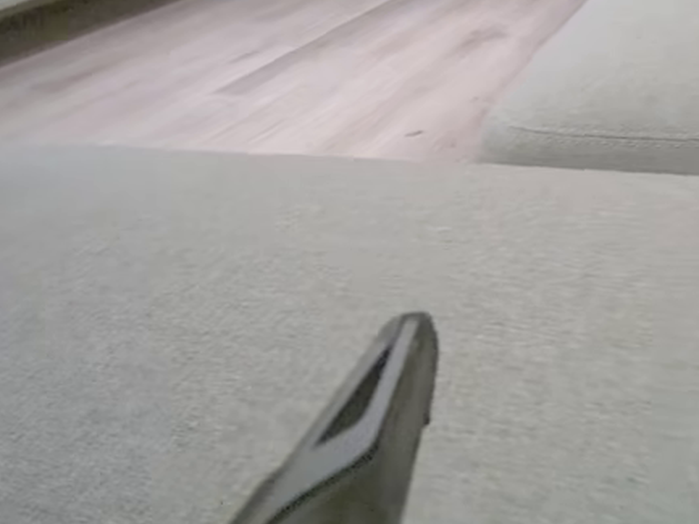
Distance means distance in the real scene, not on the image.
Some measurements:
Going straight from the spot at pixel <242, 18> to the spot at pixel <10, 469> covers 248 cm.
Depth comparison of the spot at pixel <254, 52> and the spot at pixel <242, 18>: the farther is the spot at pixel <242, 18>.
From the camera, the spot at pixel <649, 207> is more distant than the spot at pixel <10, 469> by 7 cm.
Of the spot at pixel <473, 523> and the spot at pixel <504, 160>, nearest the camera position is the spot at pixel <473, 523>.
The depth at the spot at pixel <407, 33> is 219 cm.
